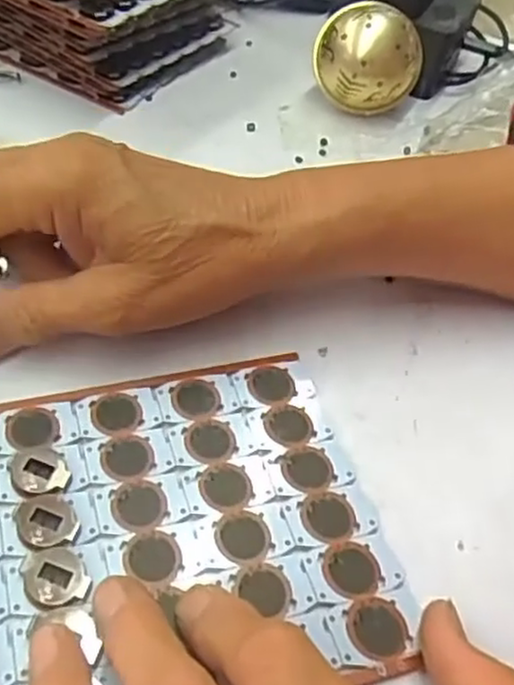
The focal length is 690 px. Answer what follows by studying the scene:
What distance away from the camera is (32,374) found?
0.26 metres

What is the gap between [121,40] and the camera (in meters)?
0.37

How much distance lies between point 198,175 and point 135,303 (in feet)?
0.18

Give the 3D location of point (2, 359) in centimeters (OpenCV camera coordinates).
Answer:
(-9.7, 0.6, 25.5)

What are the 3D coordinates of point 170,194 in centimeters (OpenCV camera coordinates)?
(-3.1, -5.3, 24.0)

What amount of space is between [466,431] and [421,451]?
0.90 inches

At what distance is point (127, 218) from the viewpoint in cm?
23.0

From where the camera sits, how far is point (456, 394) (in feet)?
0.95

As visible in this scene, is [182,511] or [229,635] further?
[182,511]

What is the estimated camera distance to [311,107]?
41.4 cm

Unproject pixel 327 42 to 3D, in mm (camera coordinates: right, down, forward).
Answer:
(39, -168, 386)

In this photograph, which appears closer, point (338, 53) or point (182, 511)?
point (182, 511)

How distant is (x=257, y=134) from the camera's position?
387mm

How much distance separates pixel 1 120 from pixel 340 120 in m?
0.19

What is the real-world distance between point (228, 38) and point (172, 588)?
1.163ft

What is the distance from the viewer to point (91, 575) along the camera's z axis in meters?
0.21

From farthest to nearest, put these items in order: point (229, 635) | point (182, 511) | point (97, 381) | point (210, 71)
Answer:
point (210, 71) > point (97, 381) > point (182, 511) > point (229, 635)

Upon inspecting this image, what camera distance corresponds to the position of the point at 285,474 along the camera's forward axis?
0.25 meters

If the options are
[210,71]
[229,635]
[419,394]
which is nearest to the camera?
[229,635]

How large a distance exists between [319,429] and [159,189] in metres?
0.10

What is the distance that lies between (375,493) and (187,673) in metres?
0.10

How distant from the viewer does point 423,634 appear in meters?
0.21
